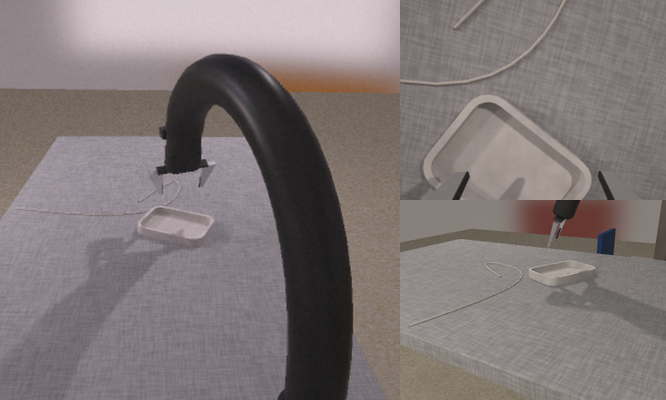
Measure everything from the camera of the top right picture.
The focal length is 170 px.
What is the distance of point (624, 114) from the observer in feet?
0.626

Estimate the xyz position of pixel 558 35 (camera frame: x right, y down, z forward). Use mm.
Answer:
(28, -68, 185)

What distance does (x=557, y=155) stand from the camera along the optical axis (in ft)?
0.604

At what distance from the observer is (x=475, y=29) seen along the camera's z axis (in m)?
0.181

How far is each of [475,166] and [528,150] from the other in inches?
2.37

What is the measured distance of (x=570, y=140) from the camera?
188 mm

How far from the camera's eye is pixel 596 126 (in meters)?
0.189

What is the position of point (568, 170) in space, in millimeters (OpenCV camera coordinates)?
(41, 82, 185)

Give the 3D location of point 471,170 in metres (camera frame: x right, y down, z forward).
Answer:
(-0.067, 0.077, 0.179)

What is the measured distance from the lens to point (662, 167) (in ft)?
0.638

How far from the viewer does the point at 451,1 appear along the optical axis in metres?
0.179

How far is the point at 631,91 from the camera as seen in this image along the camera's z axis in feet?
0.626

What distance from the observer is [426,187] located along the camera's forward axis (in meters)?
0.180
